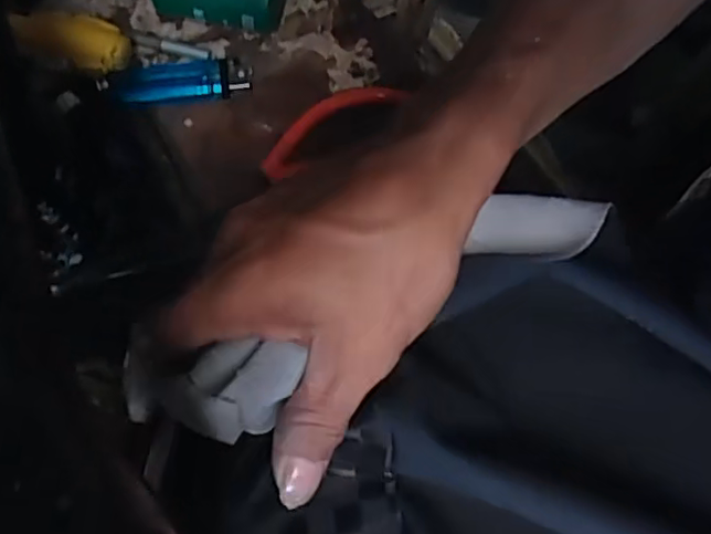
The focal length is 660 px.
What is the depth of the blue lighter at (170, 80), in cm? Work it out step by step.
Opposite edges: (107, 89), (251, 74)
True size ~ 8.4 cm
Size in the image = sqrt((251 - 107)**2 + (89 - 74)**2) = 145 px
Depth = focal length * true size / size in the image = 660 * 8.4 / 145 = 38.2 cm
